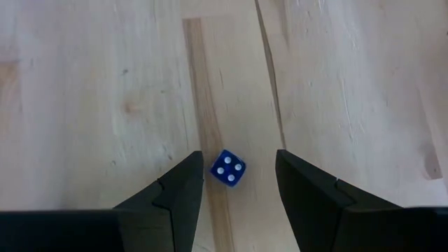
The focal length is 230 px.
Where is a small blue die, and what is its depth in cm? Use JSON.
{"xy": [227, 170], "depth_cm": 10.9}
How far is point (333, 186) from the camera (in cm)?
7.0
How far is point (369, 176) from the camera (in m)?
0.125
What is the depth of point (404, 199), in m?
0.124
